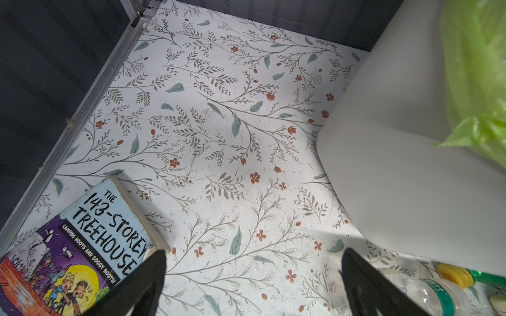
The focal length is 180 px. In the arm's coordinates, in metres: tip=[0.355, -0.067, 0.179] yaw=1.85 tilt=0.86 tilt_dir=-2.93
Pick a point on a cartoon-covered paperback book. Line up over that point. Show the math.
Cartoon-covered paperback book: at (60, 271)
Where the gripper would land: (241, 246)
Error right in the image ≈ -0.204 m
Error up in the image ≈ -0.022 m
Image right, in the arm's axes = (cos(yaw), sin(yaw)) = (cos(1.85), sin(1.85)) = (-0.276, 0.961)
Image up, in the arm's axes = (-sin(yaw), cos(yaw)) = (-0.961, -0.276)
Move = error right × image right + error up × image up = -0.204 × (-0.276, 0.961) + (-0.022) × (-0.961, -0.276) = (0.077, -0.190) m
Goal = tip + move = (0.355, -0.067) + (0.077, -0.190) = (0.432, -0.257) m
Distance to move = √(0.077² + (-0.190)²) = 0.205 m
Lined up to begin with (within 0.02 m)? 0.205 ≥ 0.02, so no
